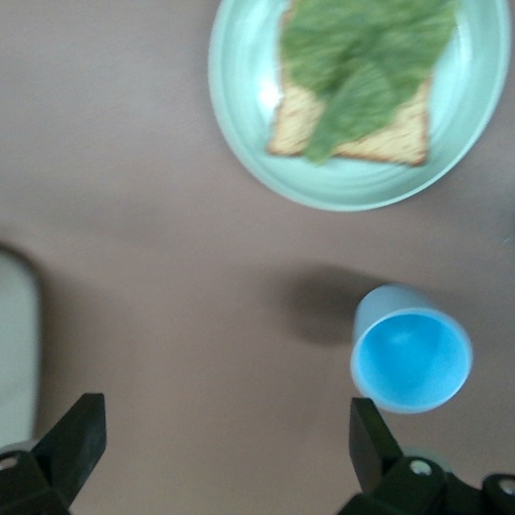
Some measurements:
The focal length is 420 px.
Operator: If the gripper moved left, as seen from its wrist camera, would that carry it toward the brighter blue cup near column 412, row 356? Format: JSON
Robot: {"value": "no"}
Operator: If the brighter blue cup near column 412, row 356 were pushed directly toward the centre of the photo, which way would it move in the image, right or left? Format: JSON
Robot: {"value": "left"}
